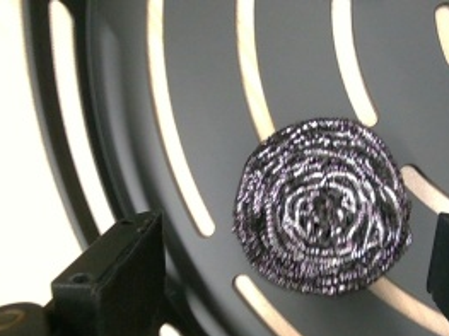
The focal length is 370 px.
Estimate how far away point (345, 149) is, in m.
0.12
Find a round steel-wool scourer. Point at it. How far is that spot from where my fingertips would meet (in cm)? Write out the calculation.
Where the fingertips would meet: at (289, 226), depth ≈ 11.2 cm
Round steel-wool scourer: at (323, 208), depth ≈ 11.5 cm
Forward = object depth - fingertip depth = 11.5 - 11.2 = 0.3 cm
Right of the fingertips ≈ 1.1 cm
Down from the fingertips ≈ -0.5 cm
Distance = sqrt(forward^2 + right^2 + down^2) = sqrt(0.3^2 + 1.1^2 + (-0.5)^2) = 1.2 cm
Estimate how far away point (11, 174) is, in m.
0.17
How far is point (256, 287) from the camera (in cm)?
15.7
